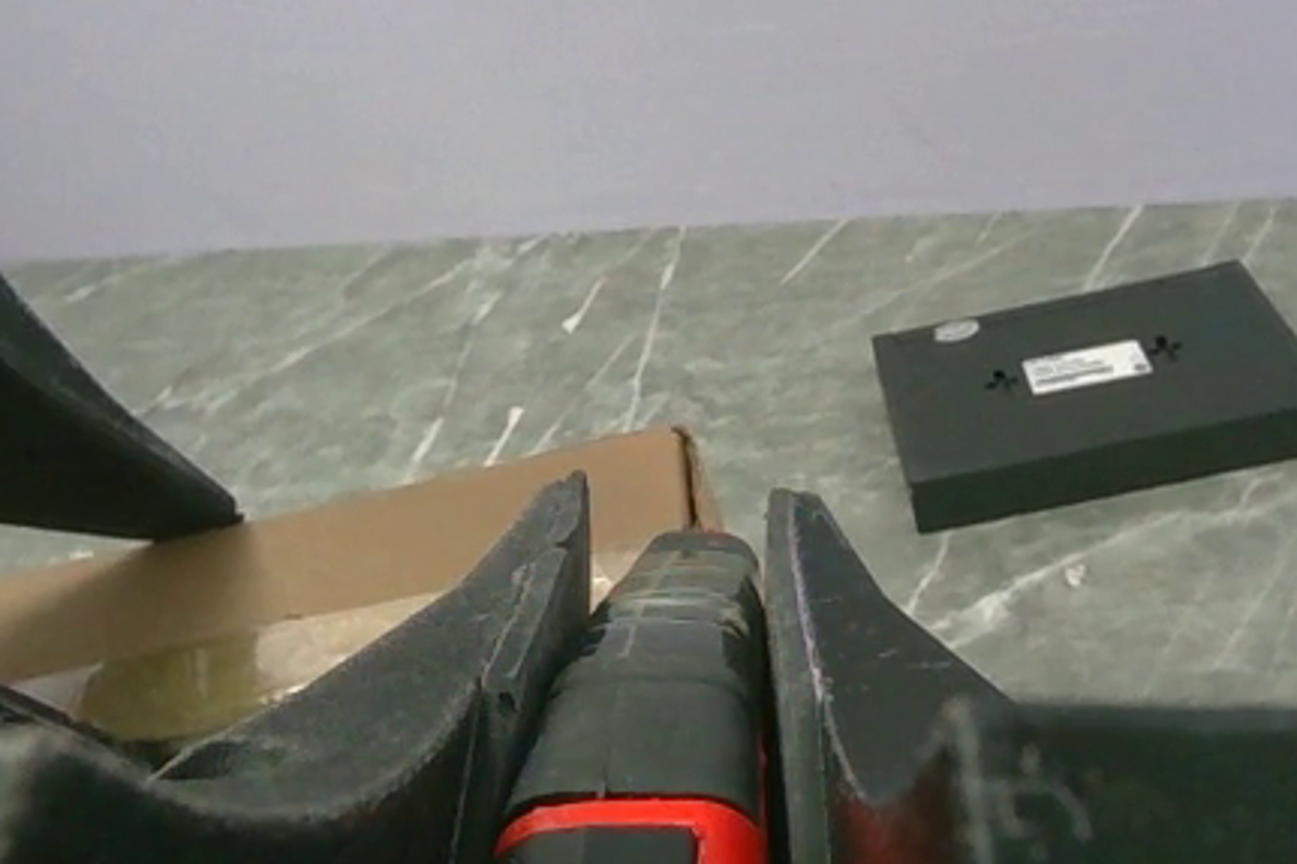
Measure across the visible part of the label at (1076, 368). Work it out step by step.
Physical size ≈ 4.7 cm
Opposite edges: (1028, 378), (1146, 355)
Size in the image = √((1146 - 1028)² + (378 - 355)²) = 120 px
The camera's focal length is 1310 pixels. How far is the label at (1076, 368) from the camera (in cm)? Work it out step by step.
Depth = focal length · physical size / size in the image = 1310 · 4.7 / 120 = 51.3 cm
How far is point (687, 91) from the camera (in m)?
0.684
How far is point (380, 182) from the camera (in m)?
0.774
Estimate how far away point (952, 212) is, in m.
0.678
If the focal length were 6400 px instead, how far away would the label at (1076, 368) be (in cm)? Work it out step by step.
Depth = focal length · physical size / size in the image = 6400 · 4.7 / 120 = 250.7 cm
